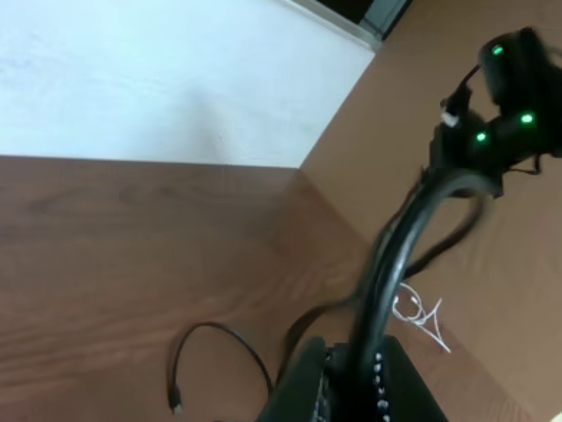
Input: If I drew a straight line from the cardboard wall seen at column 535, row 269 to pixel column 291, row 139, how long would it be?
Output: A straight line from the cardboard wall seen at column 535, row 269 to pixel column 291, row 139 would be 618 millimeters long.
Input: Please verify whether the lens is less than 300 millimeters from pixel column 0, row 340.
Output: no
Input: What is the distance between pixel column 453, row 237 and pixel column 5, row 210, measured point to point?
Output: Going straight from pixel column 453, row 237 to pixel column 5, row 210 covers 803 millimeters.
Input: Distance of the cardboard wall seen at column 535, row 269 from the lens?
Output: The estimated depth of the cardboard wall seen at column 535, row 269 from the camera is 881 millimeters.
